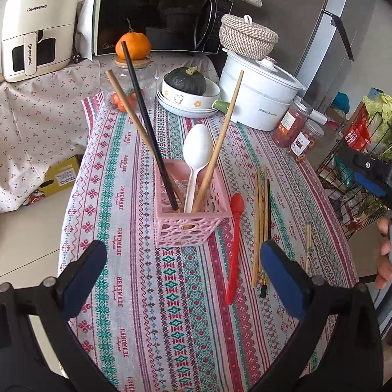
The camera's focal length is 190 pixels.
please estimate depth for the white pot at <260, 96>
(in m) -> 0.388
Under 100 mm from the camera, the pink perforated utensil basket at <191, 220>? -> no
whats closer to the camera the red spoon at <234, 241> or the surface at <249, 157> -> red spoon at <234, 241>
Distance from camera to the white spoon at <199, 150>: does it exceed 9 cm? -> yes
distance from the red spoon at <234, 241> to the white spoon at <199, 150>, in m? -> 0.152
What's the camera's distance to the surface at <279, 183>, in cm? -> 39.0
